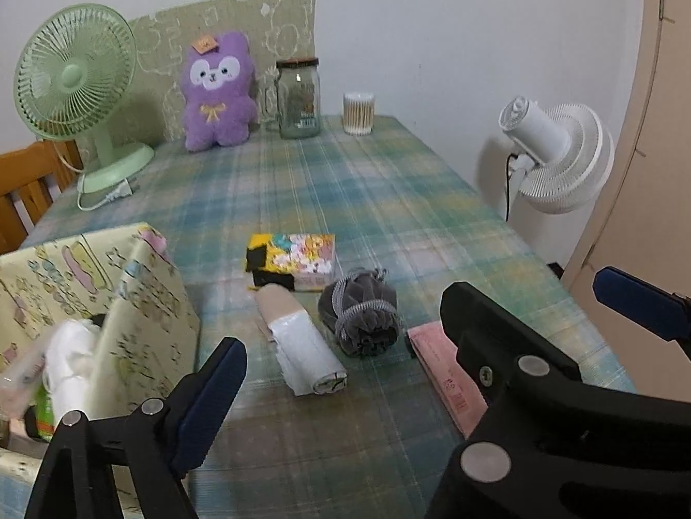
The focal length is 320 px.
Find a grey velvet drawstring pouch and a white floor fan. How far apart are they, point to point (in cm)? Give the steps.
Grey velvet drawstring pouch: pixel (359, 307), depth ~ 20.5 cm
White floor fan: pixel (560, 164), depth ~ 59.2 cm
Difference across the image ~ 51.2 cm
Depth difference = 59.2 - 20.5 = 38.7 cm
Straight-line distance = sqrt(difference across the image**2 + depth difference**2) = sqrt(51.2**2 + 38.7**2) = 64.2 cm
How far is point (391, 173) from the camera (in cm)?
43.6
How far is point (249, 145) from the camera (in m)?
0.52
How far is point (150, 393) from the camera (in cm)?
12.4
